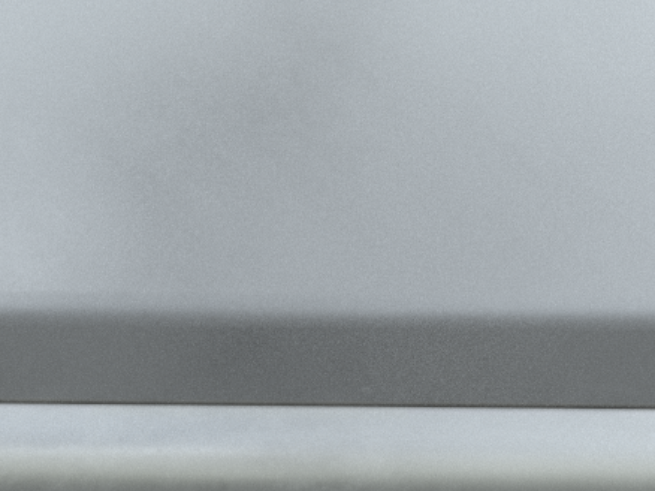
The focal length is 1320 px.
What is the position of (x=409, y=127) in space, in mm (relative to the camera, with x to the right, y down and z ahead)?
(21, -30, 338)

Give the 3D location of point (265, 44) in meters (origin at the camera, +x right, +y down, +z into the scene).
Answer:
(-0.02, -0.05, 0.34)

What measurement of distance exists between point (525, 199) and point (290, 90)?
0.07 metres

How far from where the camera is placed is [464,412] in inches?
13.6

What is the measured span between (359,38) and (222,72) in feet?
0.12

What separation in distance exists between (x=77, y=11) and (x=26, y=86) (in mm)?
23

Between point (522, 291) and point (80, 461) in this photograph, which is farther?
point (80, 461)

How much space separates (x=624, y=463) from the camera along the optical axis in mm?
337

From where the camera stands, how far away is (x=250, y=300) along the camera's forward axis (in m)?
0.34

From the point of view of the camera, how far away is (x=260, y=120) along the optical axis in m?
0.34

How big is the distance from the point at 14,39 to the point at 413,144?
0.11m

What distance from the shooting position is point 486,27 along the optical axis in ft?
1.10

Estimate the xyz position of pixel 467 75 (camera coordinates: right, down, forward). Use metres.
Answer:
(0.04, -0.04, 0.34)

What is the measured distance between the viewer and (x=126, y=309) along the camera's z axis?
35 centimetres

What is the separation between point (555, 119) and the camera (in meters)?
0.33

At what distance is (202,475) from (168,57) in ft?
0.35

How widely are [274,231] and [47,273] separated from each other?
6 centimetres

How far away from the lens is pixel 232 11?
1.13 feet

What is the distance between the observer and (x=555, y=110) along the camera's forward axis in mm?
332
